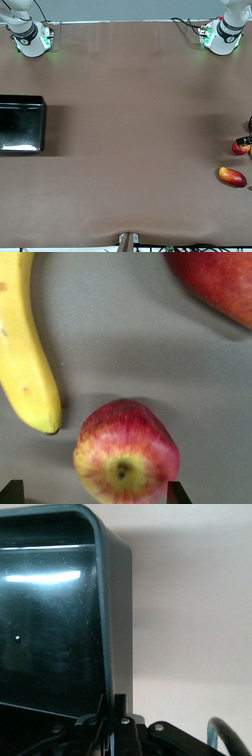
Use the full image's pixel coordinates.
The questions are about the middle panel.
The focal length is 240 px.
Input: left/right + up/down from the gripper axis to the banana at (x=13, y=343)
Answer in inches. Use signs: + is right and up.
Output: [-2.0, 3.9]
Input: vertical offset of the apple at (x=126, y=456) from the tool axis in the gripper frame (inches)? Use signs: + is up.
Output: 1.2
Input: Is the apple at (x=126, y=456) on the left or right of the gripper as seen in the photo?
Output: right
